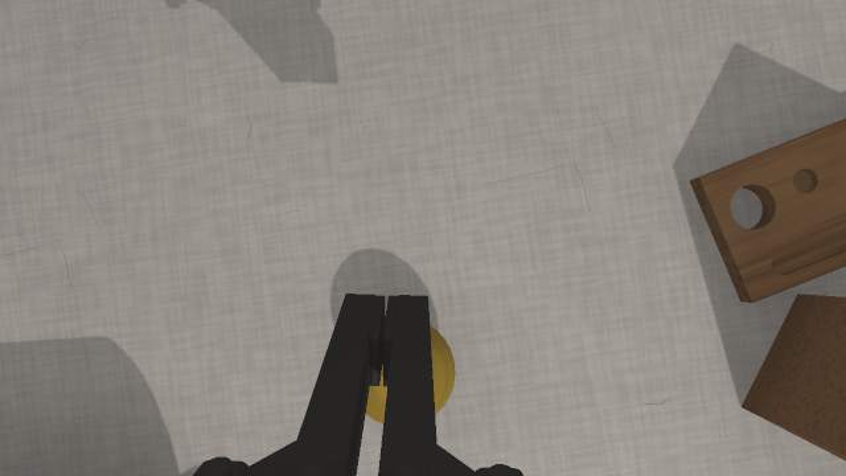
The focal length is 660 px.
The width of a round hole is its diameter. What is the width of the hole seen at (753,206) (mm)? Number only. 17
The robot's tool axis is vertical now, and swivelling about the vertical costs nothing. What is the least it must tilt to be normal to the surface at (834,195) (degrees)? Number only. 0
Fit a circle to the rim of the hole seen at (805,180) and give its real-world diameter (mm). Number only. 9
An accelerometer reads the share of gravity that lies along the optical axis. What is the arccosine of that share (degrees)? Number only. 3
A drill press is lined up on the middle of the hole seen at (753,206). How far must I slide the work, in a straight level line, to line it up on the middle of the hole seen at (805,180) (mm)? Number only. 22
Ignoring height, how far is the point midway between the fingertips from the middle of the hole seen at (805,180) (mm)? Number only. 159
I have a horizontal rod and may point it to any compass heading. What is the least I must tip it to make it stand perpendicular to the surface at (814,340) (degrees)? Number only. 0
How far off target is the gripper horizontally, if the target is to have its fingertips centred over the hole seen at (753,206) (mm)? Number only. 137
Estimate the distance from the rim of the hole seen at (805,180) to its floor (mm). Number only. 4
